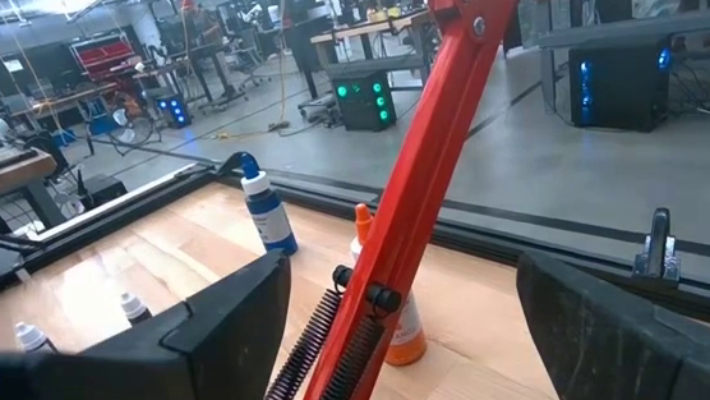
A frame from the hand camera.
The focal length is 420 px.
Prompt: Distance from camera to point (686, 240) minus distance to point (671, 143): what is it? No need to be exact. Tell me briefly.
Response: -0.7 metres, approximately.

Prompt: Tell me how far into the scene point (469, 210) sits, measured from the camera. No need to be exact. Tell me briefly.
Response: Estimated at 2.1 metres.

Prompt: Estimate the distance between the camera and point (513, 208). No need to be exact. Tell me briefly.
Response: Approximately 2.0 metres.

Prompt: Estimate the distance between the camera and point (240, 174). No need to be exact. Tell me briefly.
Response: The camera is 0.7 metres from point (240, 174).

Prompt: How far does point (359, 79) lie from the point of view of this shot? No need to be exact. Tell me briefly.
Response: Maybe 3.5 metres.

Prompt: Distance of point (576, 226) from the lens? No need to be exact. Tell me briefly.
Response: Around 1.8 metres.

